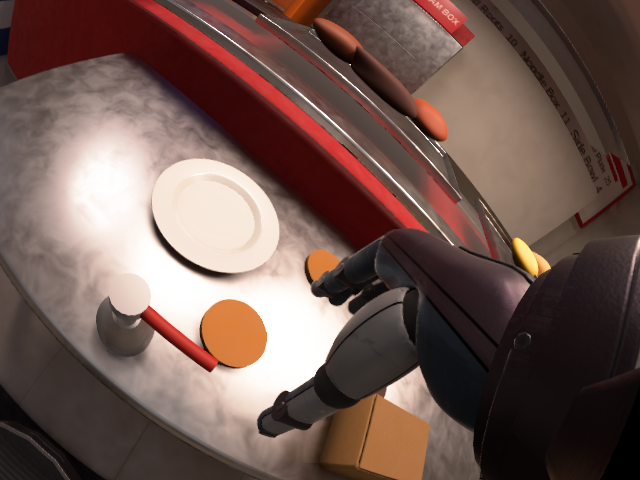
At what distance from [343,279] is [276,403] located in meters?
0.07

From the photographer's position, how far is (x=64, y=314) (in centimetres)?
25.0

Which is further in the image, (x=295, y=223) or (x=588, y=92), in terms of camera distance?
(x=588, y=92)

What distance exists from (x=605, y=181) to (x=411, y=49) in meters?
3.17

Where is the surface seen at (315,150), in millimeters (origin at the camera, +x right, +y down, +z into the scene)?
(-11, -228, 698)

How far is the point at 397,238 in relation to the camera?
4.13 inches

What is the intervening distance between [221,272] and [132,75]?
0.59 meters

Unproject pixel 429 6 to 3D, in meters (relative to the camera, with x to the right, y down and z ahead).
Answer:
(0.827, -1.763, 1.518)

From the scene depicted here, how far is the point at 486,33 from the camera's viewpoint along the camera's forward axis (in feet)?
6.50

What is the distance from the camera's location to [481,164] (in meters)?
2.80

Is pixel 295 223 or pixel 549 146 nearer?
pixel 295 223

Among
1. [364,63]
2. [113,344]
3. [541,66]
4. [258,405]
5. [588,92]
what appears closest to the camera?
[113,344]

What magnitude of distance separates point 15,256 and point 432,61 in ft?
8.25

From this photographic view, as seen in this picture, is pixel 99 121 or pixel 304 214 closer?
pixel 99 121

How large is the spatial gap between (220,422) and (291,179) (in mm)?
615

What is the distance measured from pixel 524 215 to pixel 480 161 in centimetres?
96.1

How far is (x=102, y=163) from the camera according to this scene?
38.9cm

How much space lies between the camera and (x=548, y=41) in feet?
4.52

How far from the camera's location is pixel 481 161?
2.78 m

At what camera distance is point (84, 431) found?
60.7 centimetres

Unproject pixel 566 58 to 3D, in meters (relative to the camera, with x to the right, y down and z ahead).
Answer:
(2.077, -1.529, 1.384)

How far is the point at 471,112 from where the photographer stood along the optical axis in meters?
2.52

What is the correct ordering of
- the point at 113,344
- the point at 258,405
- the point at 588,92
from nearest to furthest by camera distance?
the point at 113,344 < the point at 258,405 < the point at 588,92
